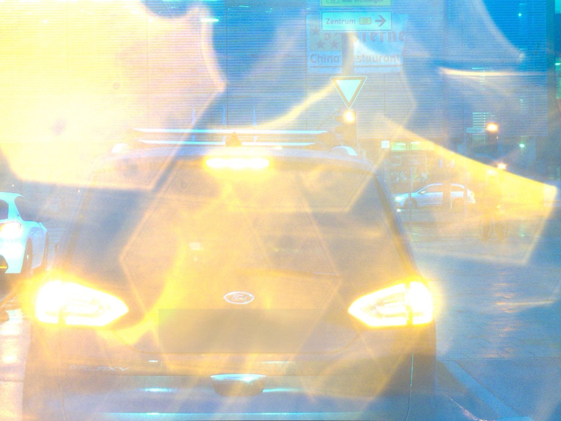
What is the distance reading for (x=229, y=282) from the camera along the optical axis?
470cm

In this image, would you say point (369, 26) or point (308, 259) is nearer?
point (308, 259)

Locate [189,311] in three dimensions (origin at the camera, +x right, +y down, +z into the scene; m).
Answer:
(-0.36, 0.40, 4.73)

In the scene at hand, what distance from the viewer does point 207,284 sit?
4.73 metres

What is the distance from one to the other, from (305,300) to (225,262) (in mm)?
352

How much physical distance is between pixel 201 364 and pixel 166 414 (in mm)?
233

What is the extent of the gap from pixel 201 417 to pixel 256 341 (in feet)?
1.19

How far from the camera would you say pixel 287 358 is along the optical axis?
15.4 ft

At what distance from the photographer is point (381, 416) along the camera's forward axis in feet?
15.5

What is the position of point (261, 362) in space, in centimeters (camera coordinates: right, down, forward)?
(-8, 59, 472)

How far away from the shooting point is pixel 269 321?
472 cm

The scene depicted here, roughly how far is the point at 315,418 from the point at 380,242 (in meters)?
0.73

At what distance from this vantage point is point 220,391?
4.67 m

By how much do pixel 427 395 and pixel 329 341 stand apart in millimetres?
451

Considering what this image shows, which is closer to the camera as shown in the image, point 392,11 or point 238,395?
point 238,395

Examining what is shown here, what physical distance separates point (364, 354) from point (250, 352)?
45 centimetres

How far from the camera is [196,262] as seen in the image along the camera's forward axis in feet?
15.5

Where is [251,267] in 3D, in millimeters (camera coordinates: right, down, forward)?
(-113, 223, 4719)

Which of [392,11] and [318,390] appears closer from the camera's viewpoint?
[318,390]

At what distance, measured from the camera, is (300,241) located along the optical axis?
4788 millimetres

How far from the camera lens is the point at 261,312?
4.71 meters
